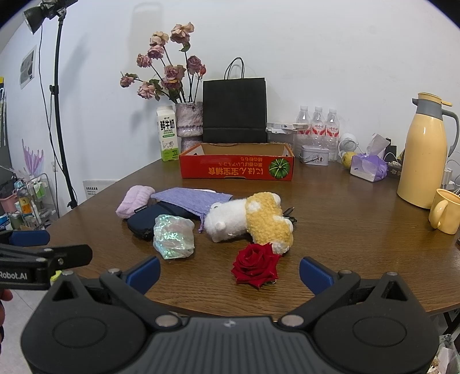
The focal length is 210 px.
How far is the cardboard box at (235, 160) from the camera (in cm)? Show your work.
Real size ≈ 32.3 cm
Edges: (179, 159), (293, 162)
Size in pixels = √((293 - 179)² + (162 - 159)²) = 114 px
Depth = focal length × real size / size in pixels = 210 × 32.3 / 114 = 59.5 cm
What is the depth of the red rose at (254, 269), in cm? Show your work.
Real size ≈ 5.0 cm
Edges: (252, 285), (259, 244)
Size in pixels = √((259 - 252)² + (285 - 244)²) = 42 px
Depth = focal length × real size / size in pixels = 210 × 5.0 / 42 = 25.0 cm
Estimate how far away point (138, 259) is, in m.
0.29
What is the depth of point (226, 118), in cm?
78.9
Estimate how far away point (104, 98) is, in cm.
96.2
